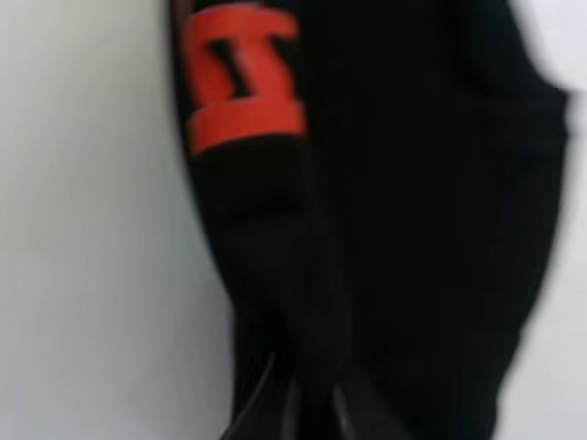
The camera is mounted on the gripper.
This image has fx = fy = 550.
(1) What's the depth of the black T-shirt near 422,230 in this frame?
Solution: about 28.3 centimetres
(2) Find the distance between the point at 67,259 and the camera.
Solution: about 26.2 centimetres
(3) Report the depth value at the point at 165,49.
Solution: about 26.8 centimetres
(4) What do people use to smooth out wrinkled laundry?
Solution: An iron
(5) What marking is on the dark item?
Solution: It has a bold red marking that looks like a printed character.
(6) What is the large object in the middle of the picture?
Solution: It is a piece of black fabric that looks like a garment.
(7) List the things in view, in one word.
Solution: Clothing
(8) If I'm looking through this camera, how far away is the point at 539,265?
Solution: about 29.7 centimetres
